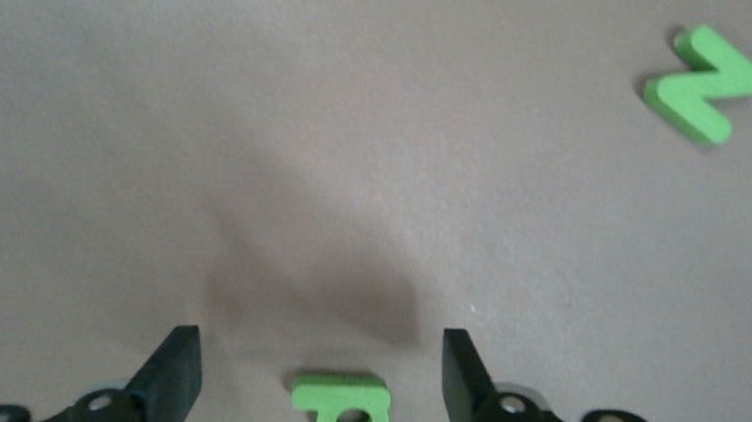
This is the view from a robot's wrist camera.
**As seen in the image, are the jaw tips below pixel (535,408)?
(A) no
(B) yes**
A

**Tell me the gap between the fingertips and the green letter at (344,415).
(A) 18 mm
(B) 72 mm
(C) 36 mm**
A

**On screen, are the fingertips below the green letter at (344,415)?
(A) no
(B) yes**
A

